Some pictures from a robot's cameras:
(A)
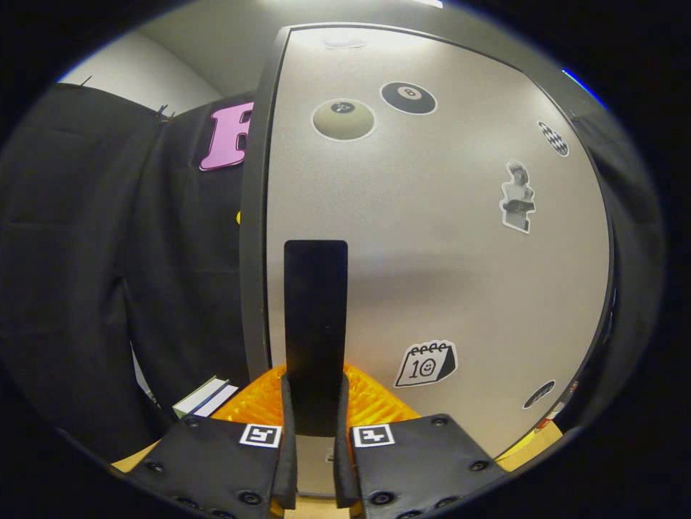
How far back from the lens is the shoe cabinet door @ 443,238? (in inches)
The shoe cabinet door @ 443,238 lies at roughly 6.0 in from the camera.
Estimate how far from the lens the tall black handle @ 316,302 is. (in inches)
From where the picture was taken, the tall black handle @ 316,302 is about 4.4 in away.
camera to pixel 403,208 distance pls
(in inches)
Looking through the camera, pixel 403,208 is about 5.9 in away.
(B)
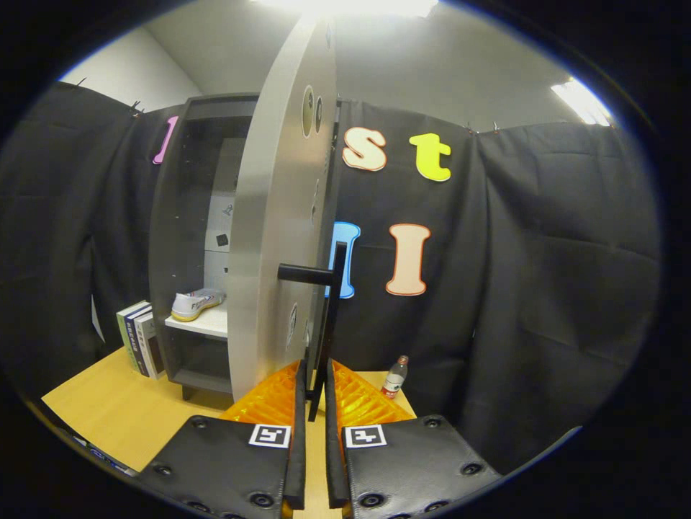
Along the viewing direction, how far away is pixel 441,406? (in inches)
Looking through the camera, pixel 441,406 is about 21.5 in away.
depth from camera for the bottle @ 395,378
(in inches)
Measured from the camera, the bottle @ 395,378 is 14.4 in away.
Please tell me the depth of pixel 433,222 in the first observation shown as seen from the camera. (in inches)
Measured from the camera, pixel 433,222 in the first observation shown is 6.0 in away.
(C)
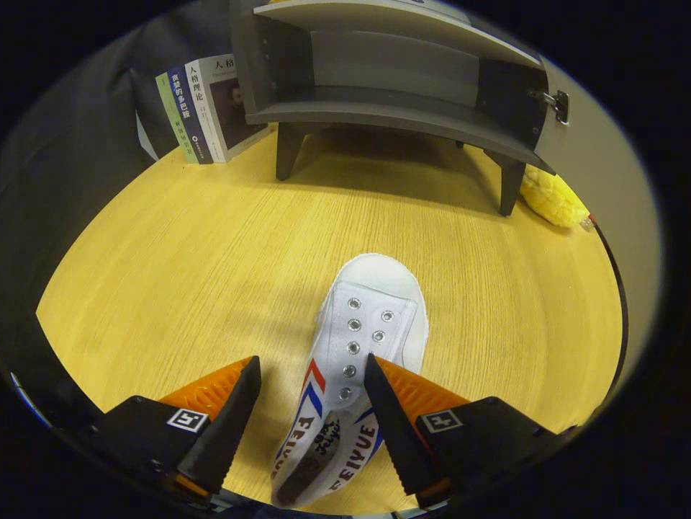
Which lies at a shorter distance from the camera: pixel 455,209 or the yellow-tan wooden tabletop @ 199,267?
Looking at pixel 455,209 and the yellow-tan wooden tabletop @ 199,267, the camera sits closer to the yellow-tan wooden tabletop @ 199,267.
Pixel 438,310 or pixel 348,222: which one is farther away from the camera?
Of pixel 438,310 and pixel 348,222, the one with the larger depth is pixel 348,222.
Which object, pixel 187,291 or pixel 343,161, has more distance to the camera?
Of pixel 187,291 and pixel 343,161, the one sitting further away is pixel 343,161.
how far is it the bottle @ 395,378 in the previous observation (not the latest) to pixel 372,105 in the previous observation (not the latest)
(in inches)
The 3D distance between the bottle @ 395,378 in the previous observation (not the latest) and pixel 372,105 in the previous observation (not the latest) comes to 25.8 in.
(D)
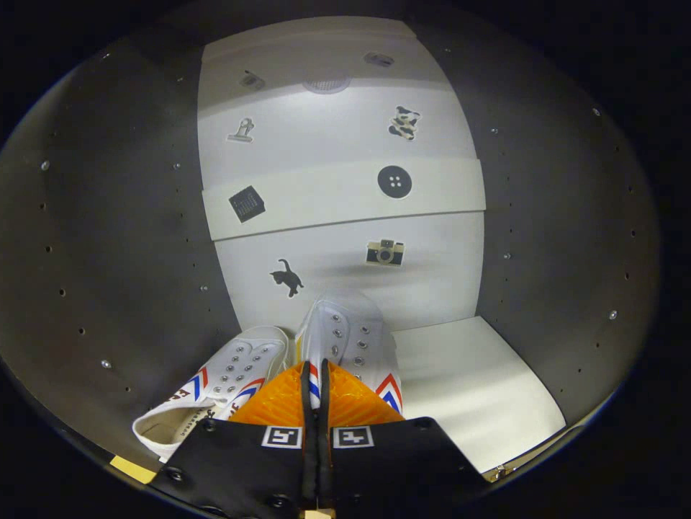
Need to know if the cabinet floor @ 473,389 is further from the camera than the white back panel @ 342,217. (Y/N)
N
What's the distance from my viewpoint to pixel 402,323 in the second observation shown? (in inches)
The picture puts pixel 402,323 in the second observation shown at a depth of 20.6 in.
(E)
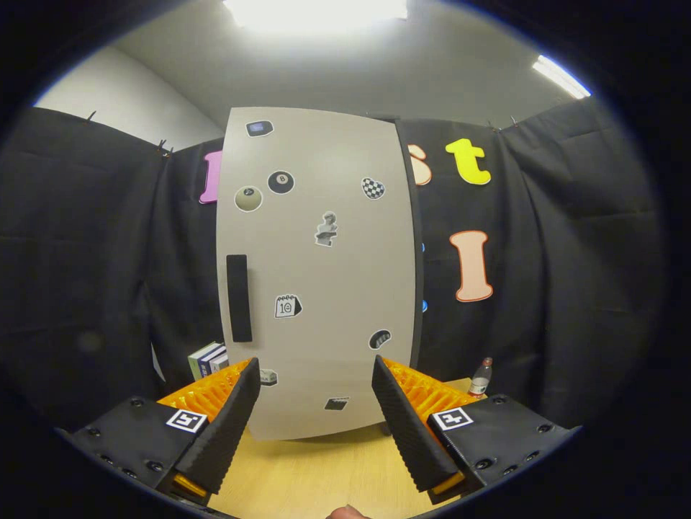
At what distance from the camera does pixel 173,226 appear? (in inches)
Pixel 173,226 appears at a camera distance of 36.6 in.
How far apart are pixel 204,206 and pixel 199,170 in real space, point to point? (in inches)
The distance separating pixel 204,206 and pixel 199,170 is roughly 10.0 in.
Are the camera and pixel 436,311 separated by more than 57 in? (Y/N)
N
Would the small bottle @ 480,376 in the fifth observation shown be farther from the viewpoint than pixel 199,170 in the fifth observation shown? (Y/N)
N
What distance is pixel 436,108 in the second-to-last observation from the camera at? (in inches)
The distance from the camera to pixel 436,108 in the second-to-last observation is 8.7 in.
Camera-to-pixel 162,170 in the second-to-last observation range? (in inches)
Pixel 162,170 in the second-to-last observation has a depth from the camera of 6.6 in.
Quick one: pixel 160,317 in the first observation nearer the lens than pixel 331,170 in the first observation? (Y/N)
N
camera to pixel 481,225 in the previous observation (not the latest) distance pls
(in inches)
Measured from the camera, pixel 481,225 in the previous observation (not the latest) is 10.3 in away.
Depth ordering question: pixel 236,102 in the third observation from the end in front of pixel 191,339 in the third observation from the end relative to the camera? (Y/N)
N
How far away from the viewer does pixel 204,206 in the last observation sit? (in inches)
The camera sees pixel 204,206 in the last observation at a depth of 36.6 in.
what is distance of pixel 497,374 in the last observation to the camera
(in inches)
The camera depth at pixel 497,374 in the last observation is 31.8 in.
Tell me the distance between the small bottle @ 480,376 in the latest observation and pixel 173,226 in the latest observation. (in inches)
As the crow flies, the small bottle @ 480,376 in the latest observation to pixel 173,226 in the latest observation is 57.9 in.
